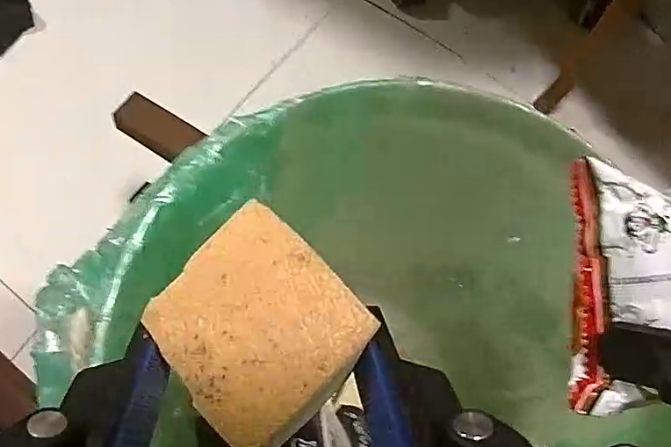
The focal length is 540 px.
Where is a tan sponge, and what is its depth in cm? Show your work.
Position in the image: (257, 328)
Edges: (187, 263), (324, 400)
Size in pixels = √((324 - 187)² + (400 - 263)²) = 194 px
Real size ≈ 3.8 cm
Distance = focal length × real size / size in pixels = 540 × 3.8 / 194 = 10.6 cm
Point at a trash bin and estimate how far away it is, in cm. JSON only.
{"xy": [429, 192], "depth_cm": 23.9}
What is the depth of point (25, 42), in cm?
81.7
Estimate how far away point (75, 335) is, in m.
0.151
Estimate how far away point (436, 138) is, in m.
0.220
